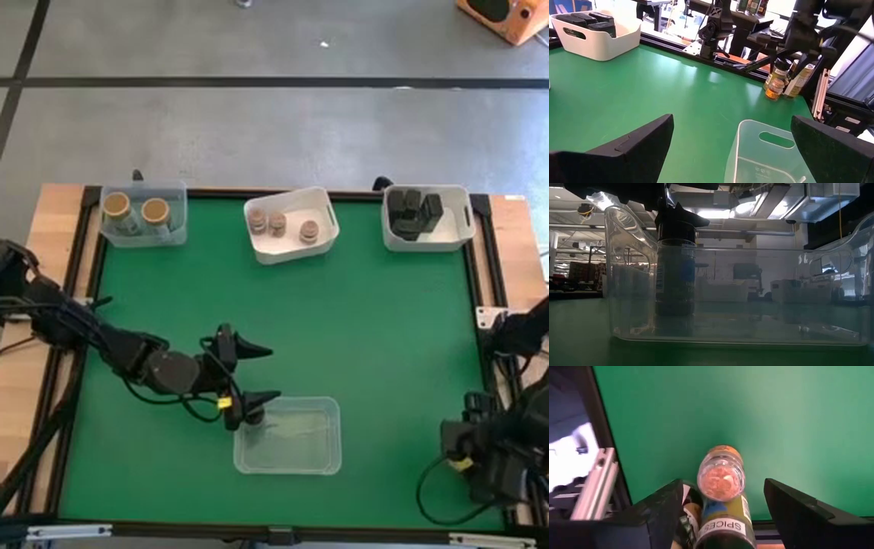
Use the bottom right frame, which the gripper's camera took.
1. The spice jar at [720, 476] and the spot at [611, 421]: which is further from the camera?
That's the spot at [611, 421].
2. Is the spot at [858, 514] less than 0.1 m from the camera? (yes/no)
no
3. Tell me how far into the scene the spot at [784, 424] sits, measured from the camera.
About 0.159 m from the camera.
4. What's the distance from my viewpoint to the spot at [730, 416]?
About 0.163 m.
